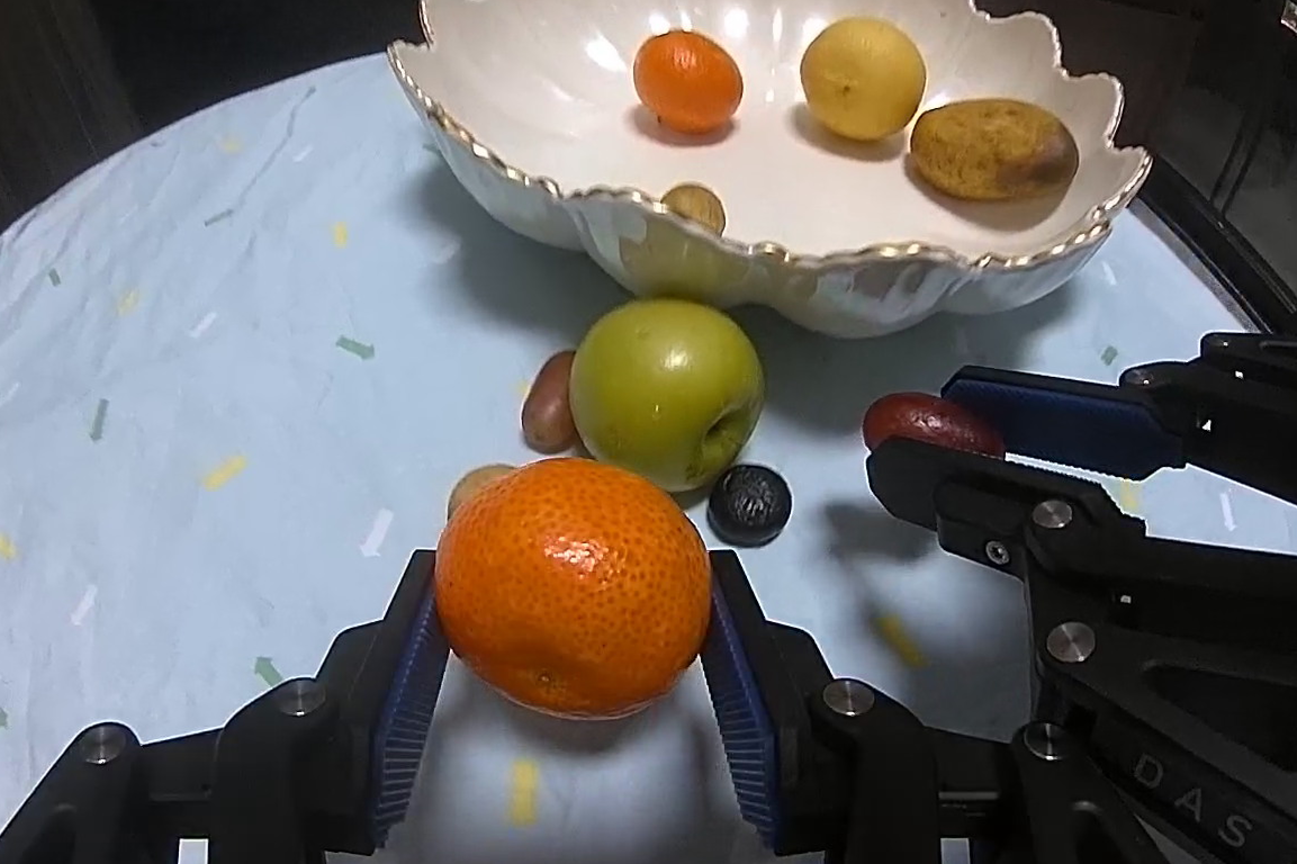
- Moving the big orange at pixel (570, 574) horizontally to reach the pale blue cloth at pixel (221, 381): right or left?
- left
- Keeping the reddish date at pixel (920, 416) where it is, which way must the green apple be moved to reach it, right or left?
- right
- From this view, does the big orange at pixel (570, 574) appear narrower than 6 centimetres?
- yep
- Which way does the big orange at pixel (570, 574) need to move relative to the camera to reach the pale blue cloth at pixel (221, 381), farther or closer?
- farther
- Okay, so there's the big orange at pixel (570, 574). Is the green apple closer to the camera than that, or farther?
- farther
